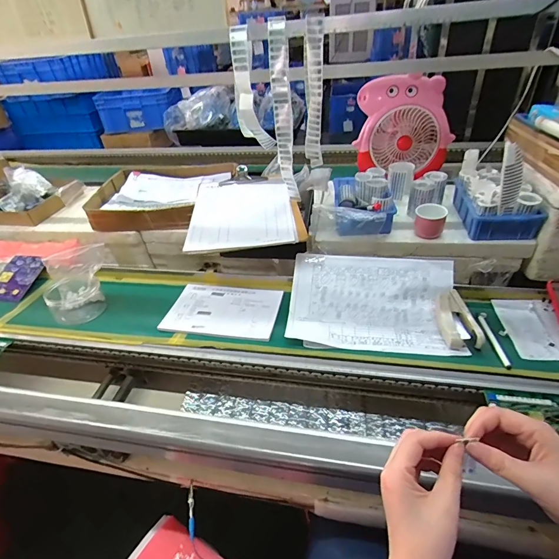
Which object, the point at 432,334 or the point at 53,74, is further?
the point at 53,74

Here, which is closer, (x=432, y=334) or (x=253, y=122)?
(x=432, y=334)

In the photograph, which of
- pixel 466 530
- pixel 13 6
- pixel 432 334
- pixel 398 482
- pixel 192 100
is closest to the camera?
pixel 398 482

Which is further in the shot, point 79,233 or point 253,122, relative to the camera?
point 79,233

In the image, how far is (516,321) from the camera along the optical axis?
1.988 feet

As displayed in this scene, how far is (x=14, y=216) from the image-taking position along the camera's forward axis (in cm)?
94.3

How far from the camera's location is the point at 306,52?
611 millimetres

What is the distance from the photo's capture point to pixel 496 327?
0.59 metres

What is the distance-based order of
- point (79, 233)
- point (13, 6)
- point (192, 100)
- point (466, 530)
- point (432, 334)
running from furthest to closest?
1. point (192, 100)
2. point (79, 233)
3. point (13, 6)
4. point (432, 334)
5. point (466, 530)

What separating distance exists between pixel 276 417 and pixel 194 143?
128.4cm

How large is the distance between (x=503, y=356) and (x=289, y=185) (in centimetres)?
49.6

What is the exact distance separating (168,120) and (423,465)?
1512 mm

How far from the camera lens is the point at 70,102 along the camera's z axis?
208.9 centimetres

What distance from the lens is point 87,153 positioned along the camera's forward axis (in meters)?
1.62

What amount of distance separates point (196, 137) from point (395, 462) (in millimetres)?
1505

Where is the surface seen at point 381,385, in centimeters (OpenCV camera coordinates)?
(15.8, 16.5, 55.0)

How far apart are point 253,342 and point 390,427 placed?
26.4 centimetres

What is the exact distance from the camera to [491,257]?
2.469ft

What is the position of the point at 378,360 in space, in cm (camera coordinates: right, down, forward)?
(15.6, 12.7, 55.8)

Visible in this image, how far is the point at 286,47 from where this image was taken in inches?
23.55

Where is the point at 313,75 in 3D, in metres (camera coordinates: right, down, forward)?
(0.059, -0.356, 0.618)

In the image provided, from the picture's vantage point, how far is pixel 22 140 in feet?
7.44

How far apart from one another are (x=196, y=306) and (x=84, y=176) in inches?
39.31
